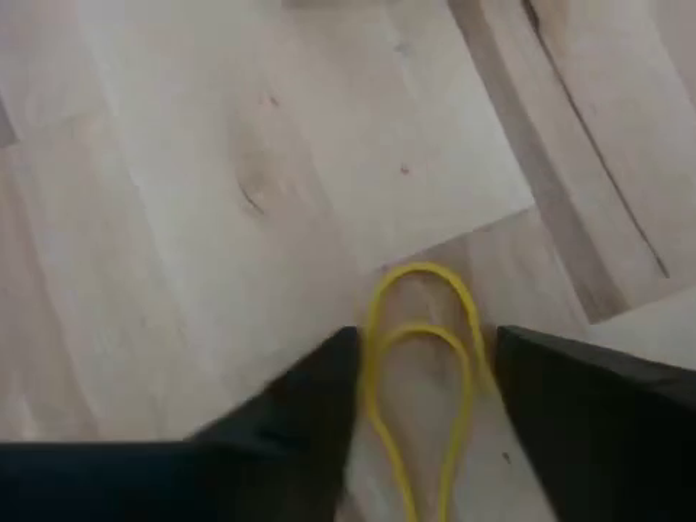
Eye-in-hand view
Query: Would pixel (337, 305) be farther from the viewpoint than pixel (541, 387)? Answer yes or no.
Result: Yes
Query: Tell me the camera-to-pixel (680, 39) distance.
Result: 9.6 cm
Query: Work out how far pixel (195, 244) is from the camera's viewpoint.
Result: 10.7 cm
